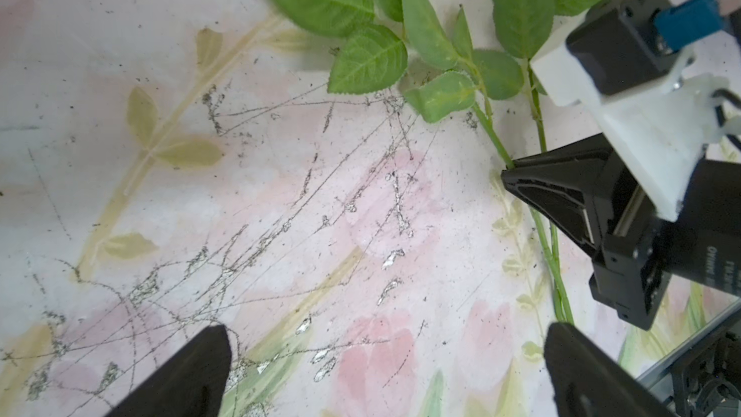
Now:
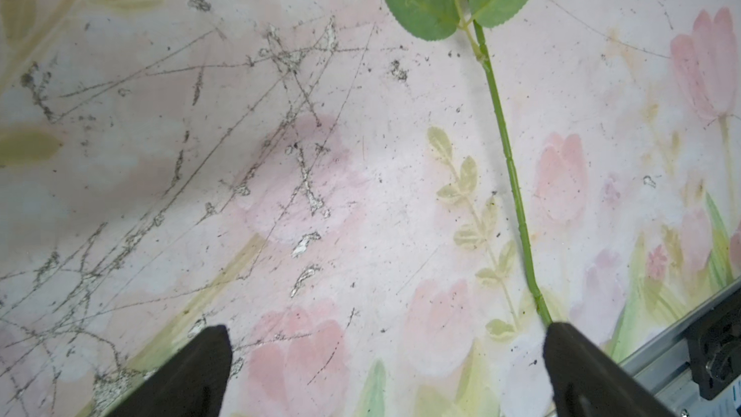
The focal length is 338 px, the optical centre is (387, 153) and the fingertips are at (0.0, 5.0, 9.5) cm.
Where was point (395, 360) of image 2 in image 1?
[452, 371]
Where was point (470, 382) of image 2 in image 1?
[507, 398]
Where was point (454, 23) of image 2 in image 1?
[517, 88]
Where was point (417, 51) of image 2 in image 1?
[485, 106]
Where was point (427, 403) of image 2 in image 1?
[473, 414]
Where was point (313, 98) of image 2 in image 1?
[409, 136]
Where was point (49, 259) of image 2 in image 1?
[199, 252]
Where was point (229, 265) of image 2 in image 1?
[334, 271]
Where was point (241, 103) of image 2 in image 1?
[358, 134]
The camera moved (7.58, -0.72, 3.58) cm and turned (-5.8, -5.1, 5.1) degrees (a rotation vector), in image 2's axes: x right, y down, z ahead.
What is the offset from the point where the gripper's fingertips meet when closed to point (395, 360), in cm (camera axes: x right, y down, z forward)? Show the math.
In image 1: (452, 371)
Lens distortion: small
With the camera's turn undone = (452, 371) rotated by (5.8, 5.1, -5.1) degrees = (496, 322)
Shift in x = 496 − 395 = 101 px
Pixels from centre = 496 − 387 = 109 px
Depth = (focal length × move right − pixels from centre × move ahead) / shift = (338 × 7.58 − 109 × 3.58) / 101 = (2562.04 − 390.22) / 101 = 2171.82 / 101 = 21.5 cm
Right of the camera ≈ 0.6 cm
Down from the camera ≈ 12.3 cm
From the fingertips = (right, down, depth) − fingertips = (0.6, 12.3, 21.5) − (0.0, 5.0, 9.5) = (0.6, 7.3, 12.0) cm
Would closing now pinch that exact spot? no
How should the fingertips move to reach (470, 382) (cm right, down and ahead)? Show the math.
In image 1: (507, 398)
Lens distortion: small
With the camera's turn undone = (507, 398) rotated by (5.8, 5.1, -5.1) degrees = (553, 345)
Shift in x = 553 − 470 = 83 px
Pixels from centre = 553 − 387 = 166 px
Depth = (focal length × move right − pixels from centre × move ahead) / shift = (338 × 7.58 − 166 × 3.58) / 83 = (2562.04 − 594.28) / 83 = 1967.76 / 83 = 23.7 cm
Right of the camera ≈ 5.9 cm
Down from the camera ≈ 15.1 cm
From the fingertips = (right, down, depth) − fingertips = (5.9, 15.1, 23.7) − (0.0, 5.0, 9.5) = (5.9, 10.1, 14.2) cm
Would closing now pinch that exact spot? no
